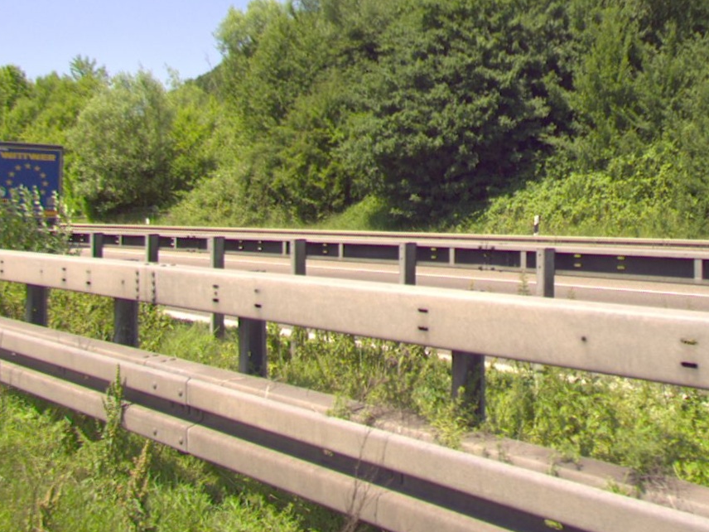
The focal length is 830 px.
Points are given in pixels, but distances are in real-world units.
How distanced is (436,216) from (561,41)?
827 cm

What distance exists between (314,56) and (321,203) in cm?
1003

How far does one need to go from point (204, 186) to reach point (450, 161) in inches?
795

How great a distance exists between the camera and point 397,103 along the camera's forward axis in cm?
3168

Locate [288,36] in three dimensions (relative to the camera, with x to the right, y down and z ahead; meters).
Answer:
(-3.62, -12.39, 45.95)

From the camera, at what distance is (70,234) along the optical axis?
10916 millimetres

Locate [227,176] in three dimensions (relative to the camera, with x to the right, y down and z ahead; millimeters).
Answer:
(-7182, -5057, 48776)

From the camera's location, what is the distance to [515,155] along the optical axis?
31658mm

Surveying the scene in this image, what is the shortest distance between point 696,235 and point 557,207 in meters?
6.05

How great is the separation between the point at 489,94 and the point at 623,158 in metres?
5.96

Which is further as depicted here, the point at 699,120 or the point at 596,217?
the point at 596,217

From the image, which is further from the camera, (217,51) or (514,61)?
(217,51)

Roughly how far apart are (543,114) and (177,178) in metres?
27.4

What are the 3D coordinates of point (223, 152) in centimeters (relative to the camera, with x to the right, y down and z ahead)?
(-826, -708, 5421)

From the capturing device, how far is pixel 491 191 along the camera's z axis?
31589mm

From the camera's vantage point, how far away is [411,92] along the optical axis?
30779 millimetres

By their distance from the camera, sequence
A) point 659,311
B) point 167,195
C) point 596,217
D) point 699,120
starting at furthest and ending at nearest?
point 167,195
point 596,217
point 699,120
point 659,311

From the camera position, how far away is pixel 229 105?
5792cm

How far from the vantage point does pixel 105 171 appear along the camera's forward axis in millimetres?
50367

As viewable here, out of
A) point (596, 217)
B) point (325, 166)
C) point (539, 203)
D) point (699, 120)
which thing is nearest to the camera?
point (699, 120)

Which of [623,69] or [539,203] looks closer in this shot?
[623,69]

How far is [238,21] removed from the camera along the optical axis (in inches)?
2245

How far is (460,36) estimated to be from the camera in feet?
104
